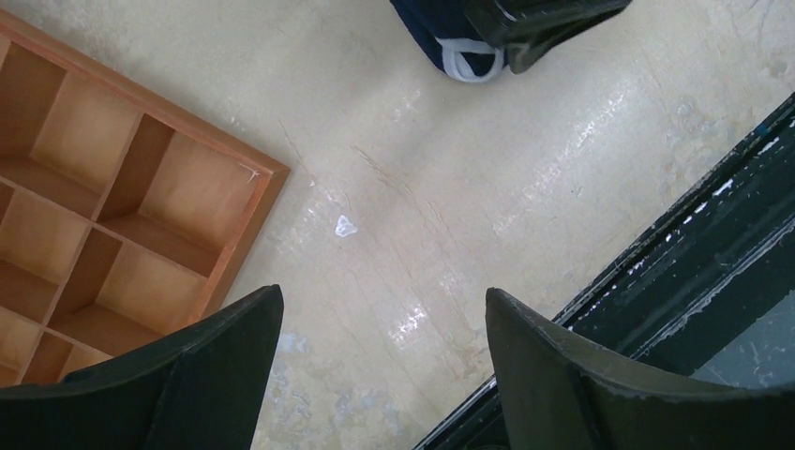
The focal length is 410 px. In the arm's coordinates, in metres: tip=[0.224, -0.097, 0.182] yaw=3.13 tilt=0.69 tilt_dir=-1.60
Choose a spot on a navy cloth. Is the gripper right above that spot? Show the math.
Navy cloth: pixel (462, 55)
Where the gripper would land: (390, 224)
Gap right in the picture: about 0.051 m
Gap up in the picture: about 0.123 m
Picture right, in the arm's axes = (cos(yaw), sin(yaw)) = (cos(3.13), sin(3.13)) = (-1.000, 0.012)
Picture up, in the arm's axes = (-sin(yaw), cos(yaw)) = (-0.012, -1.000)
Move = gap right * picture right + gap up * picture up = 0.051 * (-1.000, 0.012) + 0.123 * (-0.012, -1.000) = (-0.052, -0.122) m
Goal = tip + move = (0.224, -0.097) + (-0.052, -0.122) = (0.172, -0.219) m
Distance to move = sqrt((-0.052)^2 + (-0.122)^2) = 0.133 m
Lined up (within 0.02 m)? 0.133 >= 0.02, so no
